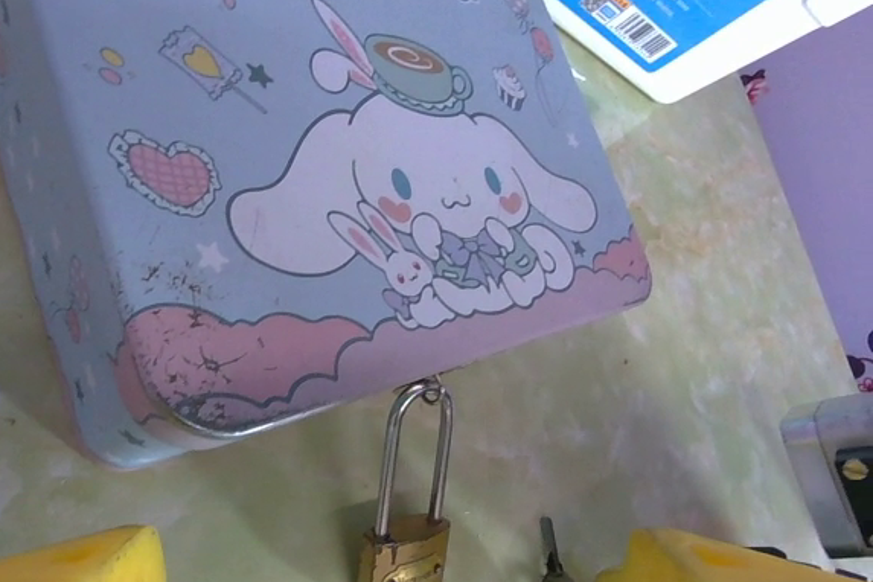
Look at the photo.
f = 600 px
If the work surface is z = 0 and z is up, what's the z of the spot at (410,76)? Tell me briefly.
Measured up from the work surface, the spot at (410,76) is at 7.5 centimetres.

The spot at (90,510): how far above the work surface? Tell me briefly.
Measured up from the work surface, the spot at (90,510) is at 0.0 centimetres.

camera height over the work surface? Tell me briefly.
The lens's height over the work surface is 17.3 centimetres.

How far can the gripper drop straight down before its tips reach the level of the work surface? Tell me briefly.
To bring its tips level with the work surface, the hand must descend 9.2 centimetres.

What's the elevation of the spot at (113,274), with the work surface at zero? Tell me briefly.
Relative to the work surface, the height of the spot at (113,274) is 7.4 centimetres.

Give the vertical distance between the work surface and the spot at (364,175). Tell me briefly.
Measured up from the work surface, the spot at (364,175) is at 7.4 centimetres.

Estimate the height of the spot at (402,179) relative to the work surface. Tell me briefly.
Measured up from the work surface, the spot at (402,179) is at 7.4 centimetres.

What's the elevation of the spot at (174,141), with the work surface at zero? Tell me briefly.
The spot at (174,141) is 7.5 centimetres above the work surface.

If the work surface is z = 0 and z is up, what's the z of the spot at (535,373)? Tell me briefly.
The spot at (535,373) is 0.0 centimetres above the work surface.

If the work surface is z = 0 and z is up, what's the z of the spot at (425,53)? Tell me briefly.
Measured up from the work surface, the spot at (425,53) is at 7.5 centimetres.

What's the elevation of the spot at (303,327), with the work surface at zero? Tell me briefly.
Relative to the work surface, the height of the spot at (303,327) is 7.5 centimetres.

